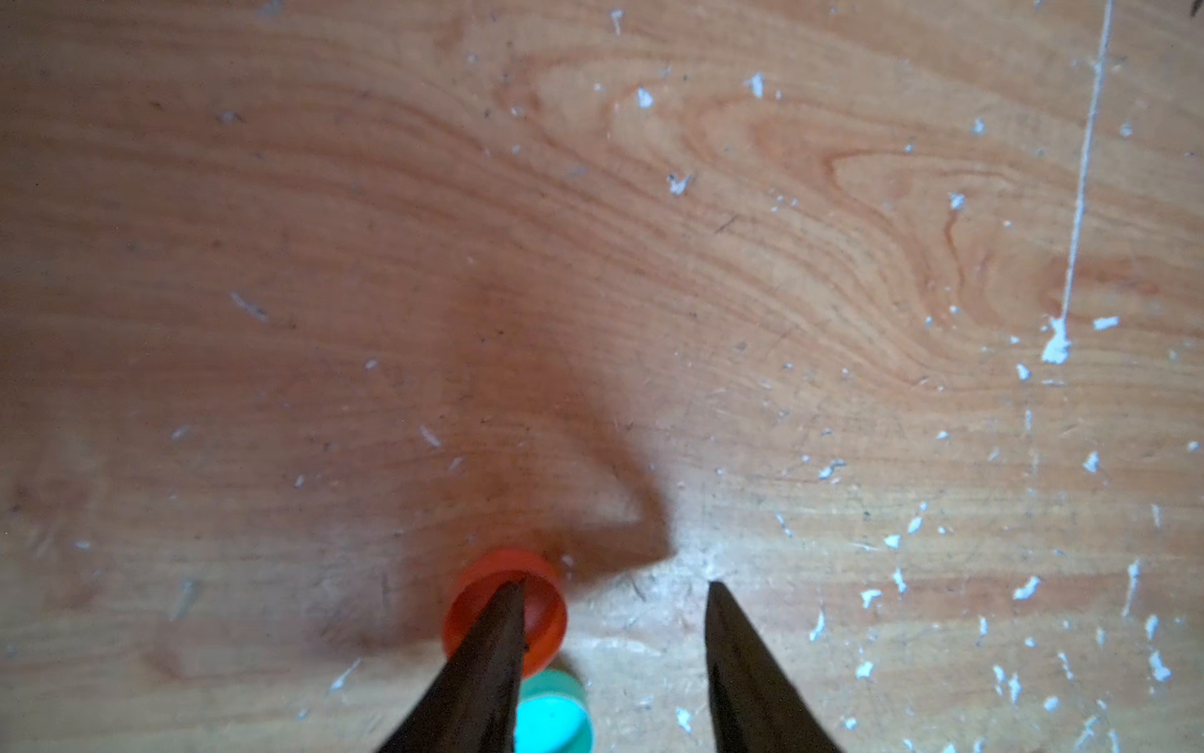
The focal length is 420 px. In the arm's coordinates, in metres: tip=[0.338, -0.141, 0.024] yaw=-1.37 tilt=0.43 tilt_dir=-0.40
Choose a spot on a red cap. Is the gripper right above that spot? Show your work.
Red cap: pixel (543, 612)
Where the gripper would land: (599, 581)
Error right in the image: about -0.015 m
Error up in the image: about -0.002 m
Image right, in the arm's axes = (cos(yaw), sin(yaw)) = (cos(-1.37), sin(-1.37)) = (0.199, -0.980)
Image up, in the arm's axes = (-sin(yaw), cos(yaw)) = (0.980, 0.199)
Move = error right * image right + error up * image up = -0.015 * (0.199, -0.980) + (-0.002) * (0.980, 0.199) = (-0.005, 0.014) m
Target = tip + move = (0.338, -0.141) + (-0.005, 0.014) = (0.333, -0.127) m
Distance to move = sqrt((-0.005)^2 + 0.014^2) = 0.015 m
Lined up (within 0.02 m)? 0.015 < 0.02, so yes
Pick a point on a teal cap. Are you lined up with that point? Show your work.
Teal cap: pixel (554, 714)
Where the gripper would land: (599, 581)
Error right in the image: about -0.012 m
Error up in the image: about -0.026 m
Image right, in the arm's axes = (cos(yaw), sin(yaw)) = (cos(-1.37), sin(-1.37)) = (0.199, -0.980)
Image up, in the arm's axes = (-sin(yaw), cos(yaw)) = (0.980, 0.199)
Move = error right * image right + error up * image up = -0.012 * (0.199, -0.980) + (-0.026) * (0.980, 0.199) = (-0.028, 0.007) m
Target = tip + move = (0.338, -0.141) + (-0.028, 0.007) = (0.310, -0.134) m
Distance to move = sqrt((-0.028)^2 + 0.007^2) = 0.029 m
Lined up (within 0.02 m)? 0.029 >= 0.02, so no
